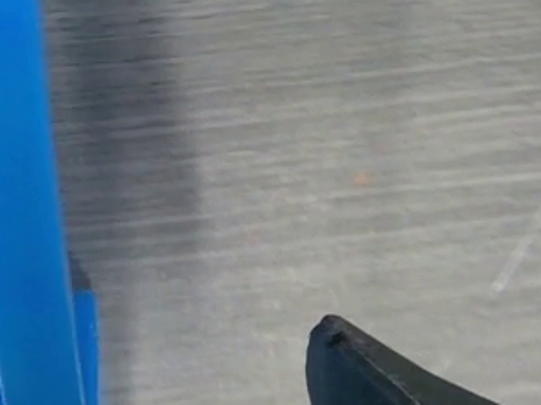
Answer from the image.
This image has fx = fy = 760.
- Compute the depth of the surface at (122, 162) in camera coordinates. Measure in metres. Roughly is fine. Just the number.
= 0.20
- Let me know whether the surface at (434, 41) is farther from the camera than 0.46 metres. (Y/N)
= N.
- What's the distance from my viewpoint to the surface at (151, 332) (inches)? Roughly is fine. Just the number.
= 8
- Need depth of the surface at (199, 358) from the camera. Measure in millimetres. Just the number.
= 221
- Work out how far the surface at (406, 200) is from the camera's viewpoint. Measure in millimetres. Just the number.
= 222
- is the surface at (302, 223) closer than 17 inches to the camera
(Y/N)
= Y.
